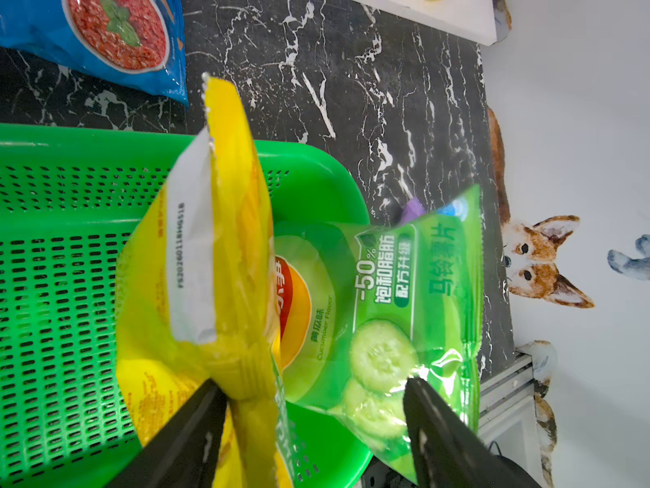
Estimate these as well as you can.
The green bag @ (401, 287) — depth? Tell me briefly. Somewhere near 157 millimeters.
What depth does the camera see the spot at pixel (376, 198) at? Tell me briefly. Roughly 372 millimeters.
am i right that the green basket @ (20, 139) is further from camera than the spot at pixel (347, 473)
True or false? false
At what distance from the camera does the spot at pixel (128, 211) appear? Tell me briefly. Depth: 223 millimeters.
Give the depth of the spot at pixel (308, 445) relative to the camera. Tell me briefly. Roughly 243 millimeters.
